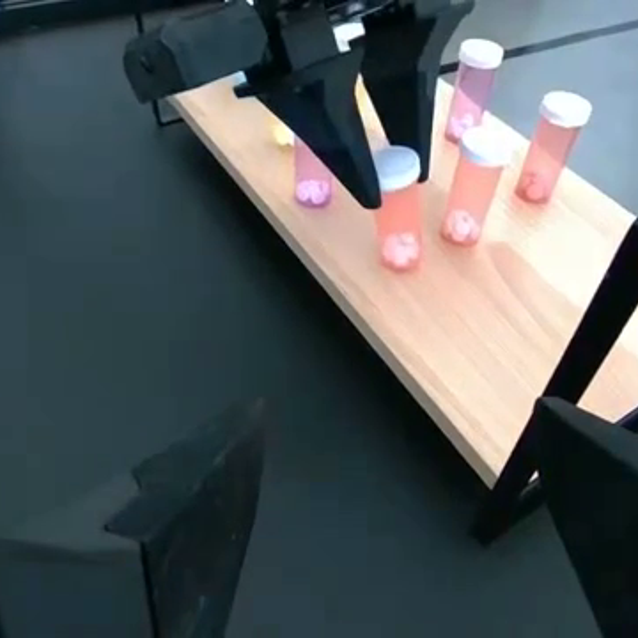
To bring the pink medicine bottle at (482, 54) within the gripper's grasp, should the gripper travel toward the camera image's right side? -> Yes.
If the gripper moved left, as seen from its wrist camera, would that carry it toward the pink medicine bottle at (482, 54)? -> No.
